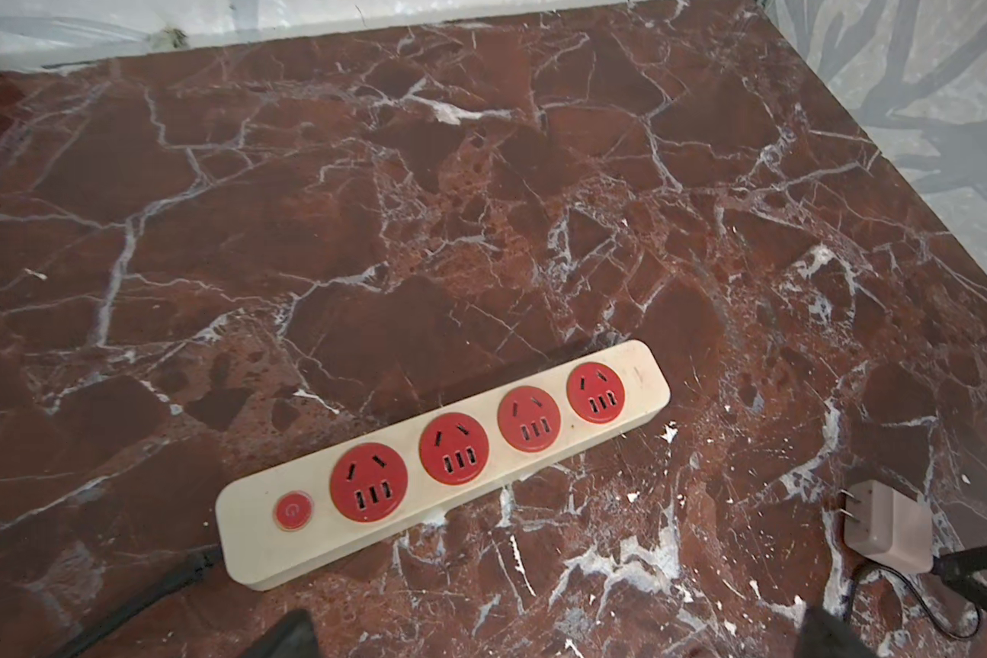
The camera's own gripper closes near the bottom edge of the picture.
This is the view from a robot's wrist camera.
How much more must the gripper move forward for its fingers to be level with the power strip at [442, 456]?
Something like 154 millimeters.

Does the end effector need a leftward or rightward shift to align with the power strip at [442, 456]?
Pretty sure it's left.

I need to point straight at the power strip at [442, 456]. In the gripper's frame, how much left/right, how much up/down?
Go 58 millimeters left and 83 millimeters down.

